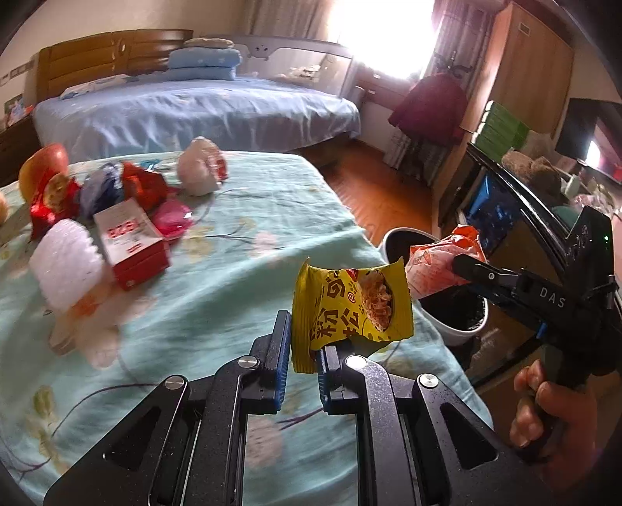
From the camera's point of view, which is nearer: the blue-sheeted bed at [202, 113] or the yellow snack bag at [350, 308]?
The yellow snack bag

Does the gap between the lens and the bench at [233, 241] exceed 10 cm? True or false?
True

The bench at [233, 241] and the blue-sheeted bed at [202, 113]: distance?
Roughly 47.3 cm

How much farther off is the spot at [314, 68] than the spot at [227, 215]?
Roughly 125.1 cm

how far is it the yellow snack bag at [350, 308] to the spot at [314, 68]
Roughly 208.1 cm

